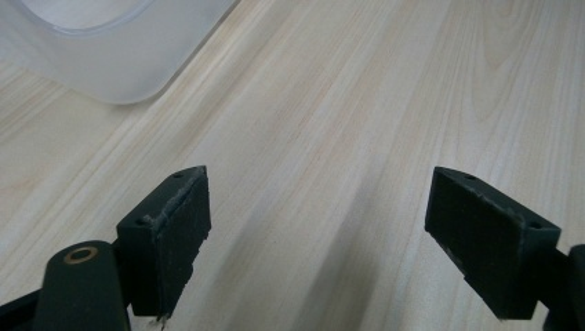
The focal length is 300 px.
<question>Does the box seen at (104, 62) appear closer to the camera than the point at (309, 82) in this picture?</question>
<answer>Yes.</answer>
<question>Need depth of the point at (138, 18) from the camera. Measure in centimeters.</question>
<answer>12.0 centimeters.</answer>
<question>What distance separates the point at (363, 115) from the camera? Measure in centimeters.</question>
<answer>15.6 centimeters.</answer>
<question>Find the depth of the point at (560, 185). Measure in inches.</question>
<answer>5.7 inches.</answer>
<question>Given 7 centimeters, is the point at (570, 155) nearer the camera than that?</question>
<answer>No.</answer>
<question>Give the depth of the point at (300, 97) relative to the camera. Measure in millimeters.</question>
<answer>158 millimeters.</answer>
